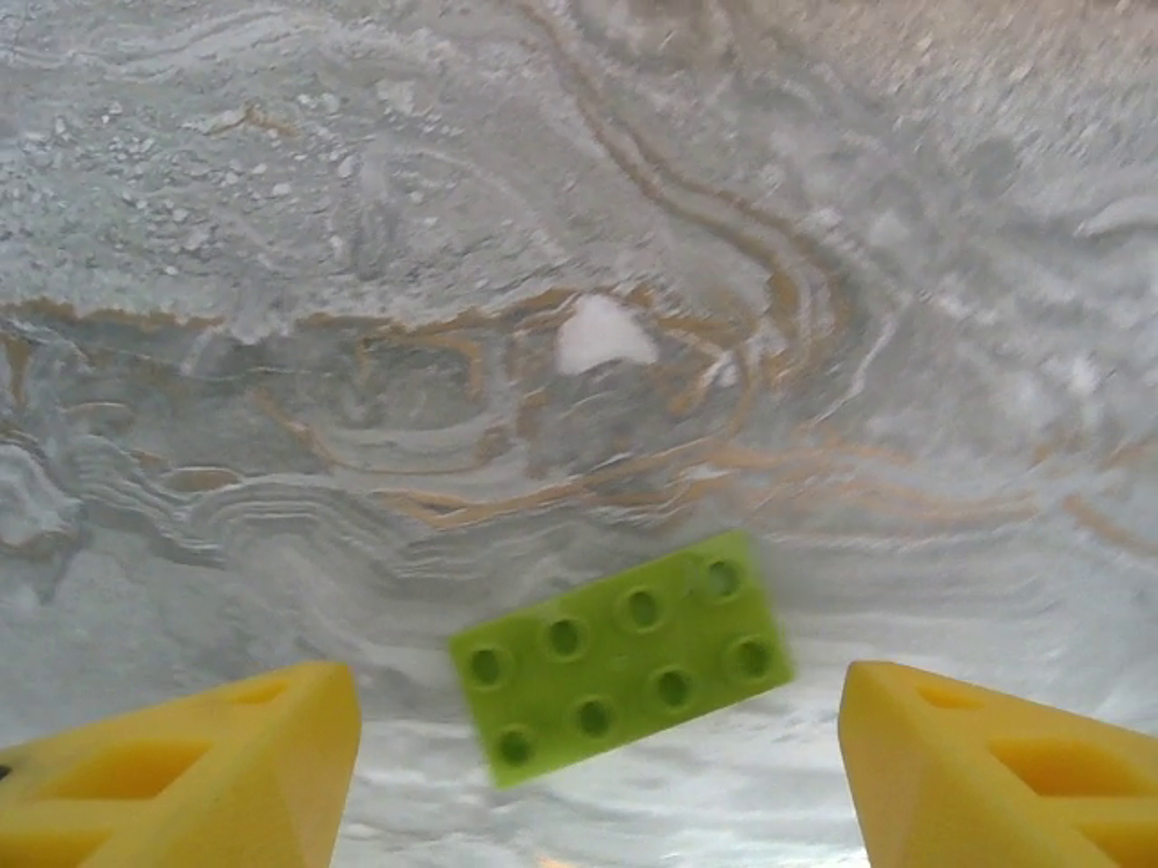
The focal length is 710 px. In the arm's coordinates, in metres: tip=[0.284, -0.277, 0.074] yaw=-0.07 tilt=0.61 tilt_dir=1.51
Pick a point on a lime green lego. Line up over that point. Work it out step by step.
Lime green lego: at (572, 677)
Where the gripper would land: (599, 654)
Offset right in the picture ≈ -0.006 m
Offset up in the picture ≈ -0.004 m
Picture right, in the arm's axes = (cos(yaw), sin(yaw)) = (cos(-0.07), sin(-0.07)) = (0.998, -0.070)
Picture up, in the arm's axes = (-sin(yaw), cos(yaw)) = (0.070, 0.998)
Move = offset right × picture right + offset up × picture up = -0.006 × (0.998, -0.070) + (-0.004) × (0.070, 0.998) = (-0.006, -0.004) m
New position = tip + move = (0.284, -0.277) + (-0.006, -0.004) = (0.278, -0.281) m
Length of the move = √((-0.006)² + (-0.004)²) = 0.007 m
Lined up to begin with (within 0.02 m)? 0.007 < 0.02, so yes
